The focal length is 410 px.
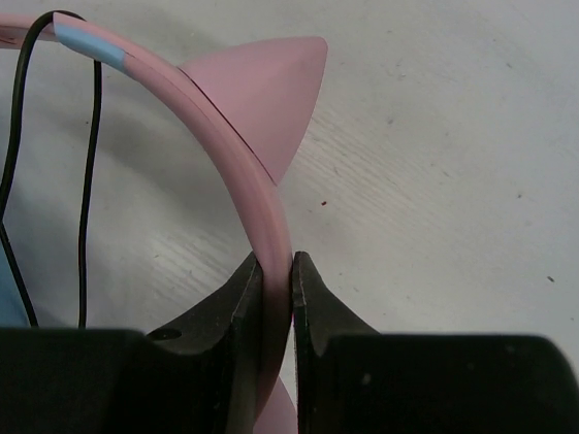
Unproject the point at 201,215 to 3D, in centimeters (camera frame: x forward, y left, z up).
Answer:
(20.4, 4.4, 0.1)

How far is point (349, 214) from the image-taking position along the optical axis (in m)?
0.21

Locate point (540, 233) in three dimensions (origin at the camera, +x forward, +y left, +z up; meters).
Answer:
(0.212, -0.134, -0.009)

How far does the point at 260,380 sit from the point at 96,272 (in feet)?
0.40

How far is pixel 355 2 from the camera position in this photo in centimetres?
19.4

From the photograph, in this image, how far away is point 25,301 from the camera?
0.20m

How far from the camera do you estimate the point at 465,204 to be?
20.8cm

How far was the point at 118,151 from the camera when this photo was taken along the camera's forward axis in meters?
0.20

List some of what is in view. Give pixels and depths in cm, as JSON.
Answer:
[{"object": "pink headband", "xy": [205, 101], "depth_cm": 11.6}, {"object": "pointed cat ear", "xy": [261, 87], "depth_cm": 13.0}]

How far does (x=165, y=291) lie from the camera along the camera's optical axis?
20.9cm

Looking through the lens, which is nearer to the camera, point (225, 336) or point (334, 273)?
point (225, 336)

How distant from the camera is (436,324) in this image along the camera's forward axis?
0.22m

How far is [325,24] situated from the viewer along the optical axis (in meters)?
0.20

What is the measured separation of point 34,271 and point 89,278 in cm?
2.7

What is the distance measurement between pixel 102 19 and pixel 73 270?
12.3 cm

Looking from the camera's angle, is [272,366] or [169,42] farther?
[169,42]

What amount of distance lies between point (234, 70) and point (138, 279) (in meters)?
0.13

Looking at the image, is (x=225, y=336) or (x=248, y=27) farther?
(x=248, y=27)
